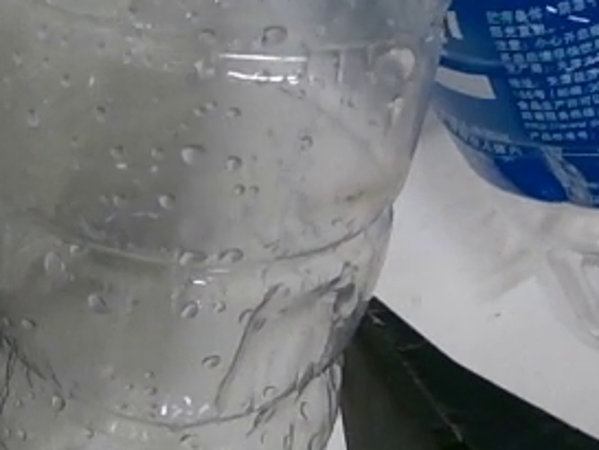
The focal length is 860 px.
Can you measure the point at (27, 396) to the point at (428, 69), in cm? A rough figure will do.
Straight line: 8 cm.
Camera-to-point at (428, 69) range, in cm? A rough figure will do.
Approximately 13 cm.
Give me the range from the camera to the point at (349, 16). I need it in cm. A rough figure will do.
Close to 11 cm.
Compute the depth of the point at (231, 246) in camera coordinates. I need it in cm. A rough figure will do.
Its depth is about 12 cm.
